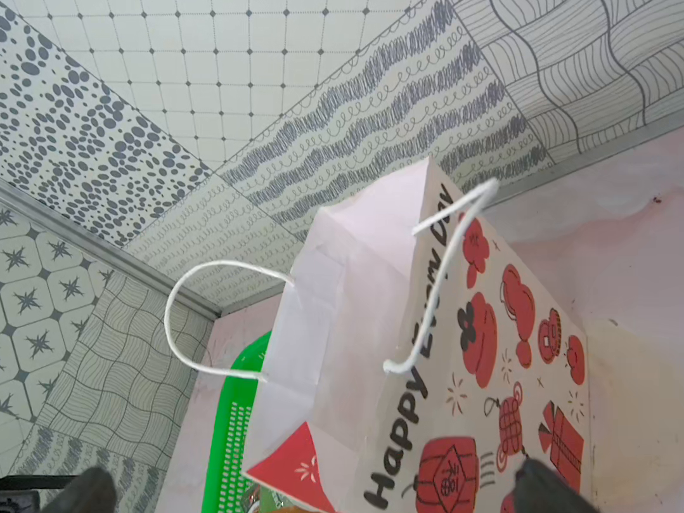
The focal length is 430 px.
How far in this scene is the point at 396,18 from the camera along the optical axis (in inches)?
17.82

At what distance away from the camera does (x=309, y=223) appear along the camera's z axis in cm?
74.0

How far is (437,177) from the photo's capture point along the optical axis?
28.7 cm

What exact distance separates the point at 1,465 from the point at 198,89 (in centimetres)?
66.2

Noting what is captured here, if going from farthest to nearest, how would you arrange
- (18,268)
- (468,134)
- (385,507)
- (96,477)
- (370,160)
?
(18,268)
(370,160)
(468,134)
(385,507)
(96,477)

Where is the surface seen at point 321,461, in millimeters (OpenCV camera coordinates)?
(-12, 99, 226)

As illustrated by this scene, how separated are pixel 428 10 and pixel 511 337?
0.318 m

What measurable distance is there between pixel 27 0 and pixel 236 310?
0.667 metres

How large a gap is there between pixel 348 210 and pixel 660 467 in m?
0.302

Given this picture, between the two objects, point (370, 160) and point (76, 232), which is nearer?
point (370, 160)

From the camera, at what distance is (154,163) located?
67.6 cm

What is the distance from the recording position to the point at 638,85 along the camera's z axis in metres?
0.484

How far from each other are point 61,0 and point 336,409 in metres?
0.553

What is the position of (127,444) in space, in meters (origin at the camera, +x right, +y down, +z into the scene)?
(-0.432, 0.351, 0.832)

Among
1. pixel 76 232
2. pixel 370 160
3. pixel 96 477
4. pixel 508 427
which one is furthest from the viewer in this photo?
pixel 76 232

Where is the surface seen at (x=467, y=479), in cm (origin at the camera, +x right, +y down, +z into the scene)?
(7.3, 12.2, 26.2)

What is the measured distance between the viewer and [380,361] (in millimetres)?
232

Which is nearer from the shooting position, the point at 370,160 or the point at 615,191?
the point at 615,191

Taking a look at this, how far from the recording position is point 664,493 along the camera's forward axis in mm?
344

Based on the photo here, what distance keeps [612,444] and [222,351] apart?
2.371 ft

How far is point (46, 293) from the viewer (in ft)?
2.599

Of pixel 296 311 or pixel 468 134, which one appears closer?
pixel 296 311

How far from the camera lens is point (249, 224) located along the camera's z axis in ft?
2.507
